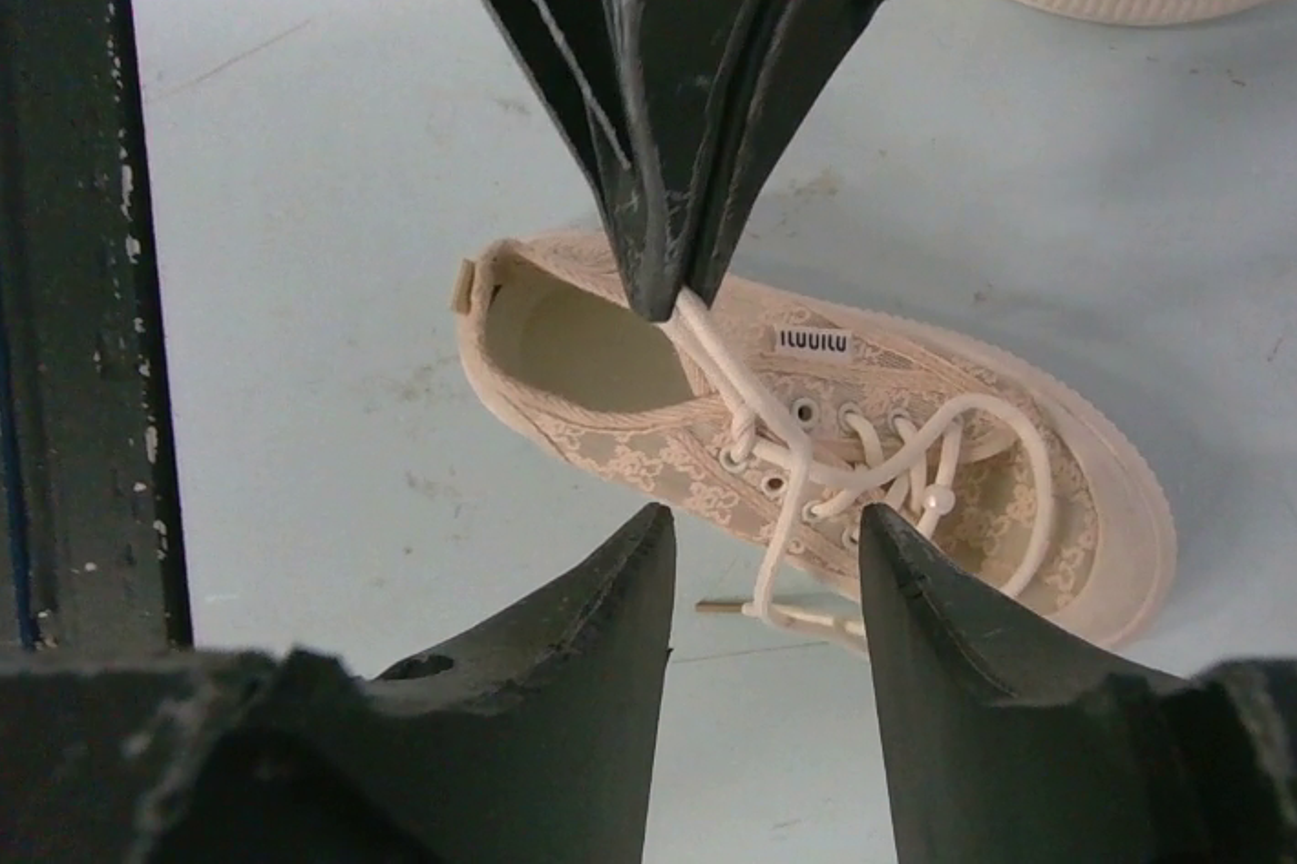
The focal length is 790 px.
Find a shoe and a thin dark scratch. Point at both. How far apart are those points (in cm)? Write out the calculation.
Shoe: at (735, 380), depth ≈ 17.1 cm
Thin dark scratch: at (278, 37), depth ≈ 30.6 cm
Gap across the image ≈ 23.4 cm
Depth gap = 30.6 - 17.1 = 13.5 cm
Distance = sqrt(gap across the image^2 + depth gap^2) = sqrt(23.4^2 + 13.5^2) = 27.0 cm
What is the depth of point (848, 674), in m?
0.295
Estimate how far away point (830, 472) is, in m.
0.224
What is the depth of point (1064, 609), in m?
0.240
